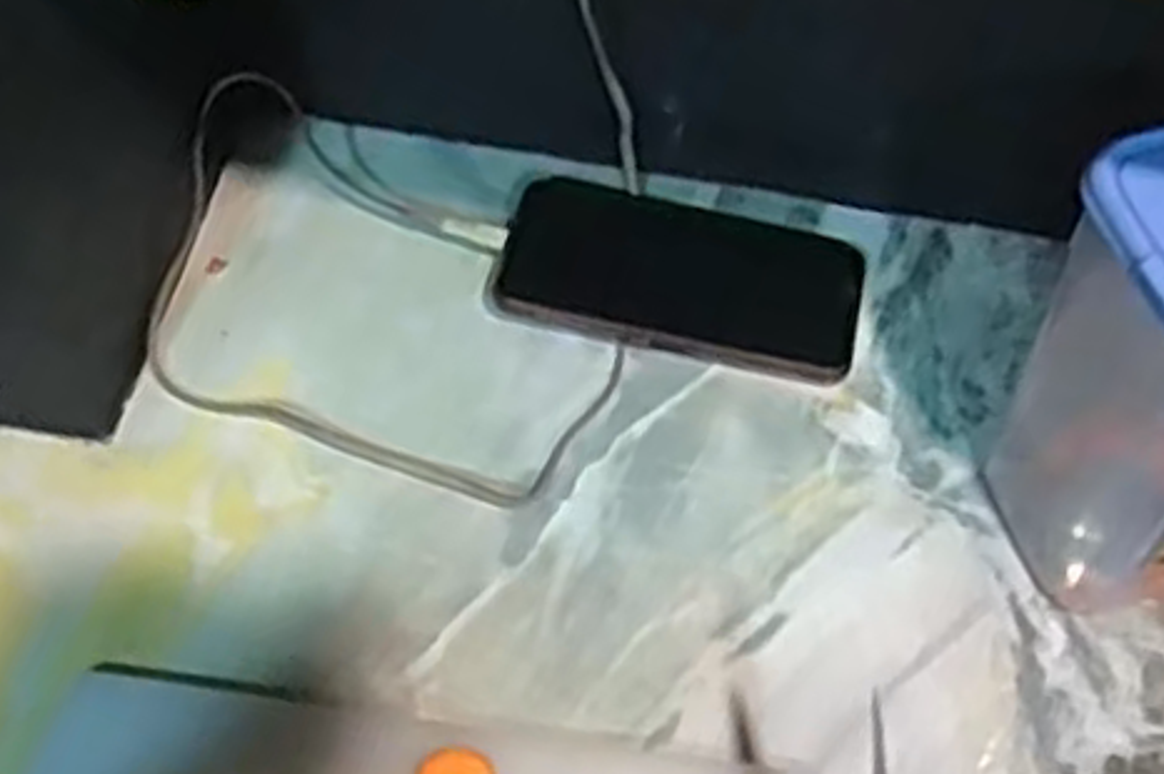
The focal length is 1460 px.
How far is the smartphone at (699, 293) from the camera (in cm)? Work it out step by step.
Edge pixels: (503, 242), (859, 323)
True size across the line of sight ≈ 16.7 cm
Size in the image = √((859 − 503)² + (323 − 242)²) = 365 px
Distance from the camera = focal length × true size ÷ size in the image = 1460 × 16.7 ÷ 365 = 66.8 cm
